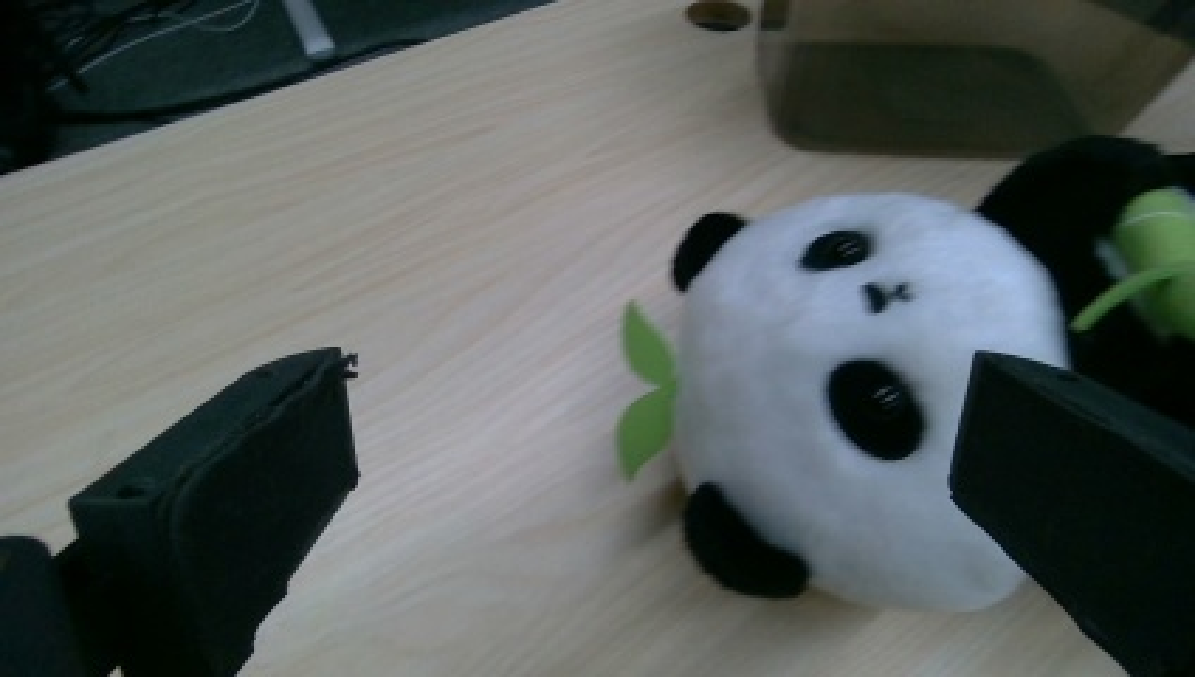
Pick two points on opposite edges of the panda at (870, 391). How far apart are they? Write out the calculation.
Real span: about 12.2 cm
Edge pixels: (870, 196), (870, 605)
Apparent span = 605 - 196 = 409 px
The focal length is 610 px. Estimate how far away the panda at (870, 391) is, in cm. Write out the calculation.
Distance from the camera = focal length * real span / apparent span = 610 * 12.2 / 409 = 18.2 cm
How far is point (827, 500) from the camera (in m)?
0.165
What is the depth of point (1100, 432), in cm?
6.7
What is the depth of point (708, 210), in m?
0.333
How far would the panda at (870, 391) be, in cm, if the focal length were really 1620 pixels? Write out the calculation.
Distance from the camera = focal length * real span / apparent span = 1620 * 12.2 / 409 = 48.3 cm
